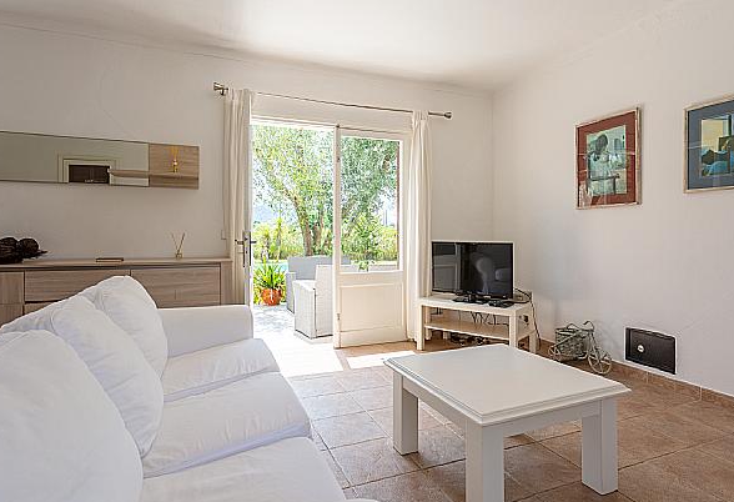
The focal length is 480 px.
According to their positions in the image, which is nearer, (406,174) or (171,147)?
(171,147)

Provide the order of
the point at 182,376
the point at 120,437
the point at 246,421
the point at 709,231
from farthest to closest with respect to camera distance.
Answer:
the point at 709,231 > the point at 182,376 > the point at 246,421 > the point at 120,437

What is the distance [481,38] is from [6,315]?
3861 mm

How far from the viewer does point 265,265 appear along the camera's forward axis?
801 cm

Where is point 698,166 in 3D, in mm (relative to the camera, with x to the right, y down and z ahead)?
(2174, -553, 3095)

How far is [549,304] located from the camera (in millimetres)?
4429

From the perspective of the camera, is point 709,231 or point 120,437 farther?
point 709,231

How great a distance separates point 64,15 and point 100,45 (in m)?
0.30

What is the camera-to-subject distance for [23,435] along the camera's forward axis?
0.79m

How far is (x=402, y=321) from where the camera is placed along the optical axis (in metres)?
4.90

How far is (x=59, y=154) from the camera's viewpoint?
11.9 ft

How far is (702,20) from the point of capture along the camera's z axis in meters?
3.05

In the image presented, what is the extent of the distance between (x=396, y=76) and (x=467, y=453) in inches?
148

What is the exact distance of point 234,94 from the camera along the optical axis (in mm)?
4064

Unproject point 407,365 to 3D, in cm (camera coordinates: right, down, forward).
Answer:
(21, 58, 243)

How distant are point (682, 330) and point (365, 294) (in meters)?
2.64

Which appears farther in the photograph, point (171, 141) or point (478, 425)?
point (171, 141)

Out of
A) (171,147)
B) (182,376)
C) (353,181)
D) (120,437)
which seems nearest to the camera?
(120,437)

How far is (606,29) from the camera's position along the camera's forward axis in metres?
3.60

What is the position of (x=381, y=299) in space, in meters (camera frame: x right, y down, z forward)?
(0.15, 0.48, 4.82)

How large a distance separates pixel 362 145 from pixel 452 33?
1.41 metres

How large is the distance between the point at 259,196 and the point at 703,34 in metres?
6.93

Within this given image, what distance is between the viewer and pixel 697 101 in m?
3.10
